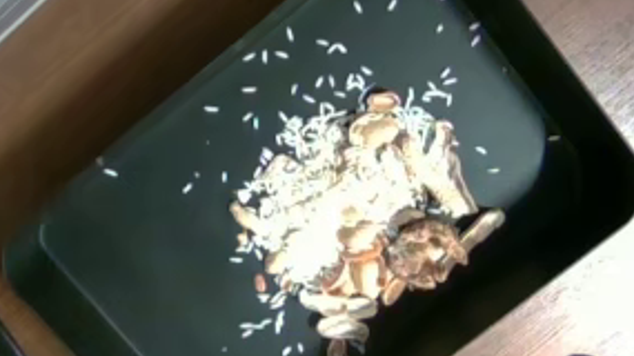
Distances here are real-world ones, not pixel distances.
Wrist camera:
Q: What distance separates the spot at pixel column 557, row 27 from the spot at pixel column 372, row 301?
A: 171 mm
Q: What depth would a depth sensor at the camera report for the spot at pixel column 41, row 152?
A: 362 mm
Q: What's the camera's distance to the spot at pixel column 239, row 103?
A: 370 mm
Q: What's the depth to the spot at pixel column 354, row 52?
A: 374 mm
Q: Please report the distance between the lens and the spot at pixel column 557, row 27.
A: 391 mm
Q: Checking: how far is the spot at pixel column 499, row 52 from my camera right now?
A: 384 mm
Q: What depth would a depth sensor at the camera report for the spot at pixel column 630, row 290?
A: 428 mm
